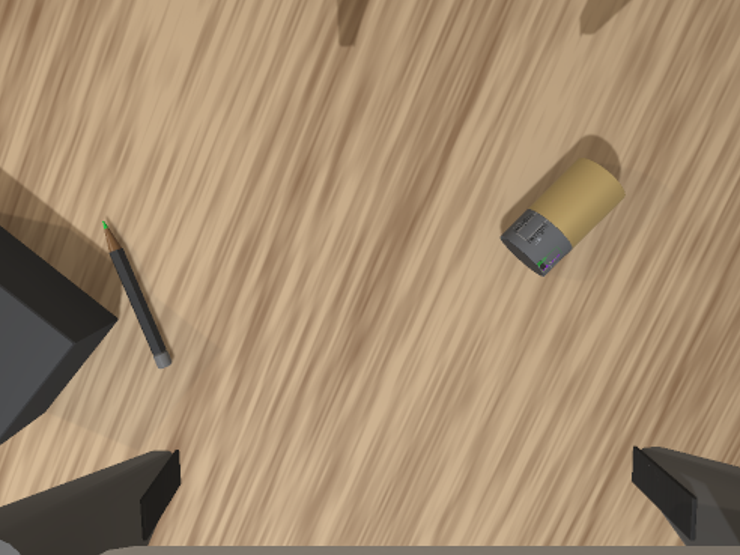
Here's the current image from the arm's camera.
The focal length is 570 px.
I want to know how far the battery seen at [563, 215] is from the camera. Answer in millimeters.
The depth is 314 millimeters.
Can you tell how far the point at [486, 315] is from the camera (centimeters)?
About 35.2 centimeters.
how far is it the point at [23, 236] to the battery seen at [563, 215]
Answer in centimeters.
Around 31.1 centimeters.
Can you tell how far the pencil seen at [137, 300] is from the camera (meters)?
Maybe 0.330 meters.
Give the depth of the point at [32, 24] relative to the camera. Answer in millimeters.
Close to 313 millimeters.
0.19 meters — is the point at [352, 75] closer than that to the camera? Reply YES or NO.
NO.
